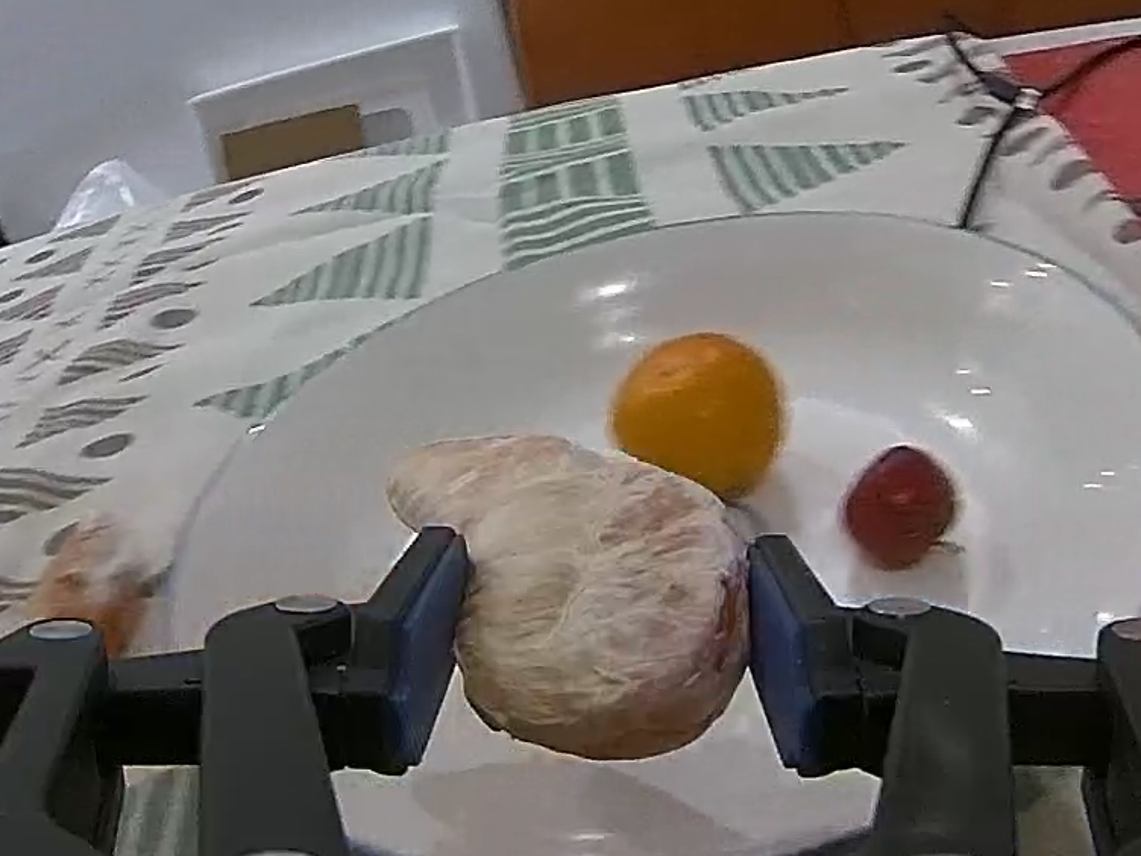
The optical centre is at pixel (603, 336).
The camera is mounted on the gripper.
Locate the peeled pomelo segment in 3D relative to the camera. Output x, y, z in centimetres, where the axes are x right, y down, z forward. (-0.2, 3.5, 12.5)
